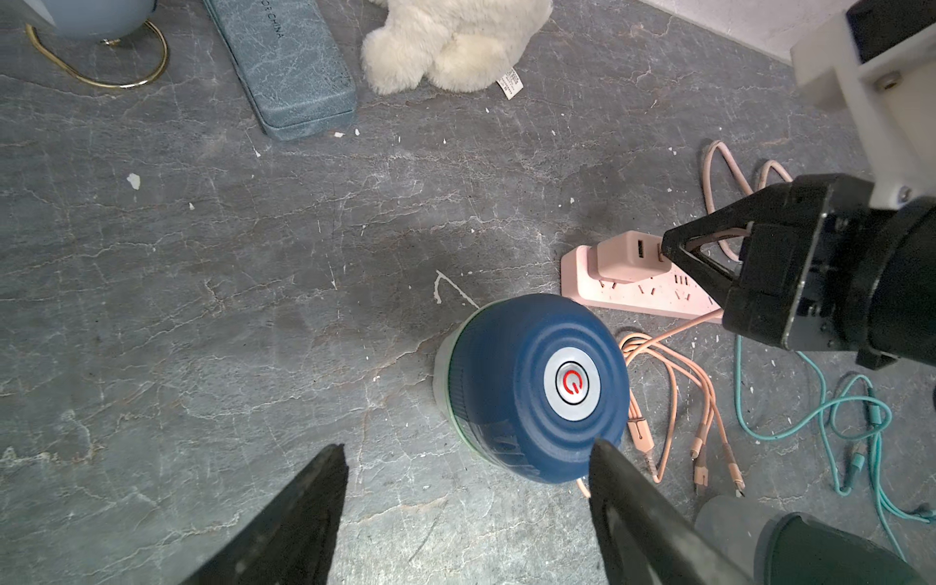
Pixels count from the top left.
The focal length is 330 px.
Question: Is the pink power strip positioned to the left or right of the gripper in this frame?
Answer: right

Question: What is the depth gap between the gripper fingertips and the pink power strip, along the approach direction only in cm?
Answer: 19.4 cm

